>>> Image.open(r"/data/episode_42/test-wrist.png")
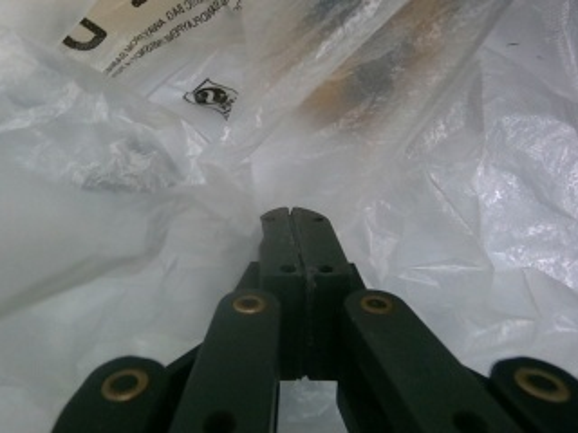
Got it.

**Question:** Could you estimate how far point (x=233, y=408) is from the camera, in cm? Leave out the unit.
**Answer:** 4.9

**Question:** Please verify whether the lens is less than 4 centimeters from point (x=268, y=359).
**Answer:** no

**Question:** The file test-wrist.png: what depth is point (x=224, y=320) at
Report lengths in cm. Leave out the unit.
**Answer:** 6.5

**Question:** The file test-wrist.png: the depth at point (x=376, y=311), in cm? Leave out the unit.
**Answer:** 7.0

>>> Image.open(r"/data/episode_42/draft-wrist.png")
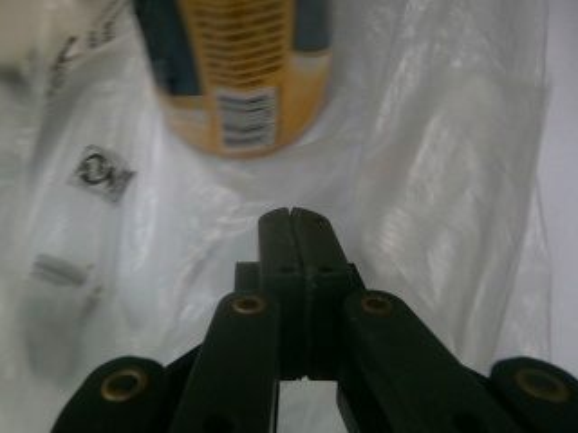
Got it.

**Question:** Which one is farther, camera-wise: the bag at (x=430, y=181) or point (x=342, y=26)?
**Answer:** point (x=342, y=26)

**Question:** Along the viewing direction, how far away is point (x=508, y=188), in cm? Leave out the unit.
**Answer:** 14.0

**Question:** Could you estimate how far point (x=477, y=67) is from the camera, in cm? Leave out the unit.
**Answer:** 13.9

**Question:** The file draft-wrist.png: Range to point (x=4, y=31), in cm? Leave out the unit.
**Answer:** 13.1

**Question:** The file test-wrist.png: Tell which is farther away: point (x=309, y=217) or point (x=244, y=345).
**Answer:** point (x=309, y=217)

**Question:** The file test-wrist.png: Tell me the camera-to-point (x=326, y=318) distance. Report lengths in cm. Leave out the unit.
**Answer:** 7.7

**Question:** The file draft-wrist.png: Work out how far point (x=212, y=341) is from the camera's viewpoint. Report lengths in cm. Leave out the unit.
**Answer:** 6.1

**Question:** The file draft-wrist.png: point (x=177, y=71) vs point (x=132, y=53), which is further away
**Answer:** point (x=132, y=53)

